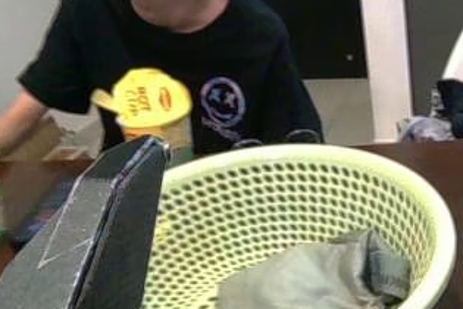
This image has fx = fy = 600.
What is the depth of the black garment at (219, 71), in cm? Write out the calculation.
Physical size ≈ 46.0 cm
Edge pixels: (53, 19), (311, 100)
Apparent size = √((311 − 53)² + (100 − 19)²) = 270 px
Depth = focal length × physical size ÷ apparent size = 600 × 46.0 ÷ 270 = 102.2 cm
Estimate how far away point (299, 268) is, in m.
0.514
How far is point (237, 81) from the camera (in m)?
1.005
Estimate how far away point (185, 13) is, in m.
0.973
